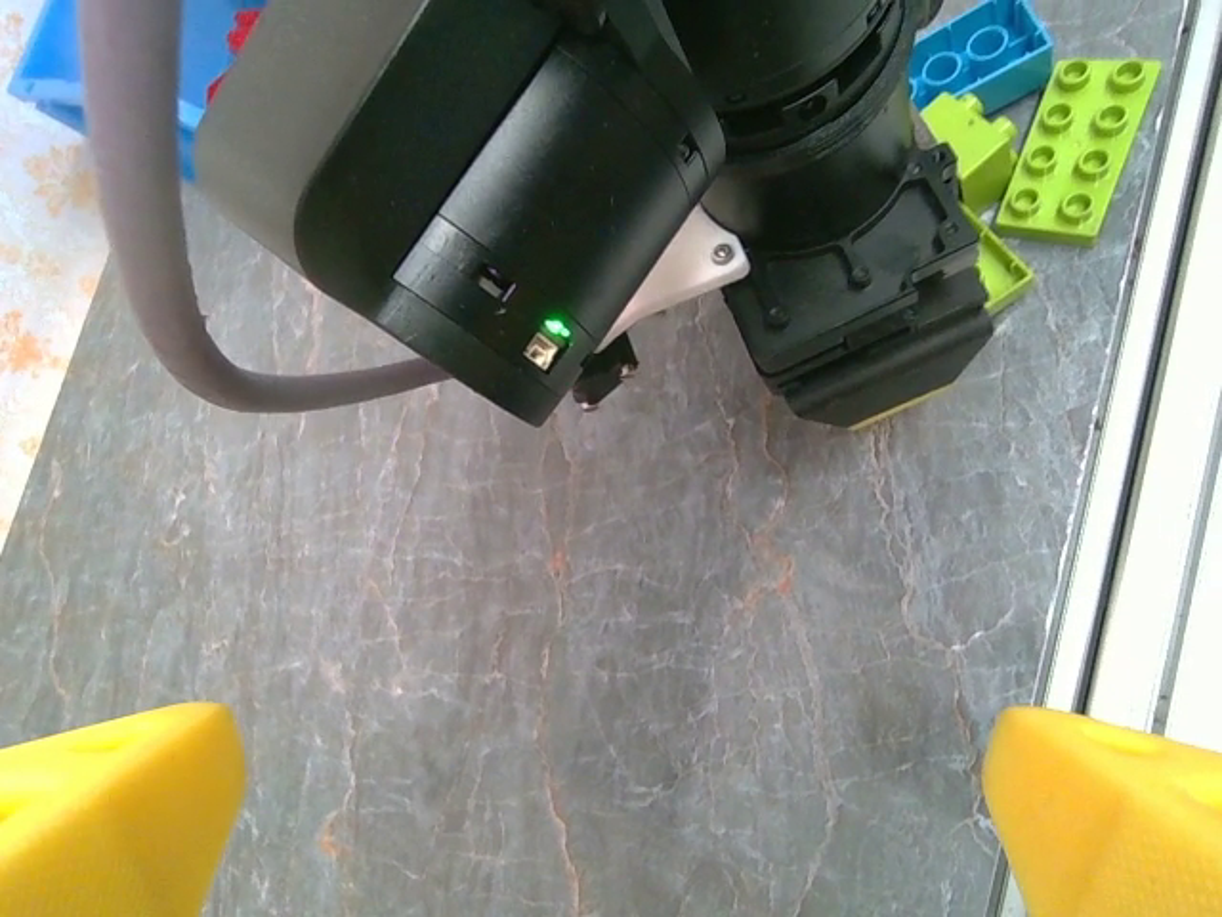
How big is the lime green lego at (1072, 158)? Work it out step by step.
Real span ≈ 6.5 cm
Opposite edges: (1042, 238), (1109, 61)
Span in pixels = √((1109 − 1042)² + (238 − 61)²) = 189 px
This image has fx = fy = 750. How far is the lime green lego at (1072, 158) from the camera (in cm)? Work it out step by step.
Depth = focal length × real span ÷ span in pixels = 750 × 6.5 ÷ 189 = 25.8 cm
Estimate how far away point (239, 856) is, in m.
0.389
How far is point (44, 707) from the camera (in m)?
0.514
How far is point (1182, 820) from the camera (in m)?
0.064
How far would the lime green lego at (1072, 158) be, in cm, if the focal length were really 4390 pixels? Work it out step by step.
Depth = focal length × real span ÷ span in pixels = 4390 × 6.5 ÷ 189 = 151.0 cm
